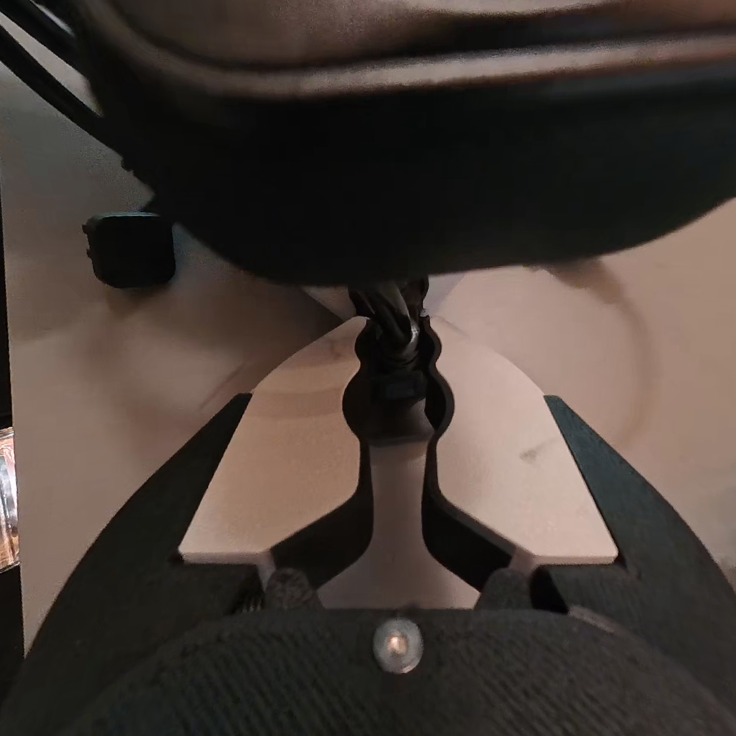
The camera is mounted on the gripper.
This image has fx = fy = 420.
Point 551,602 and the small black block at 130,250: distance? Roughly 0.217 metres.
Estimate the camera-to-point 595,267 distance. Roughly 0.218 metres.
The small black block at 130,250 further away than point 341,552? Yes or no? Yes.
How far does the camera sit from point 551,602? Roughly 0.061 metres.
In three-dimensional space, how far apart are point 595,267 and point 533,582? Roughly 0.203 metres.
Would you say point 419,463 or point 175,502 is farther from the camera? Point 419,463.
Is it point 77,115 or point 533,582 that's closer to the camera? Point 533,582.
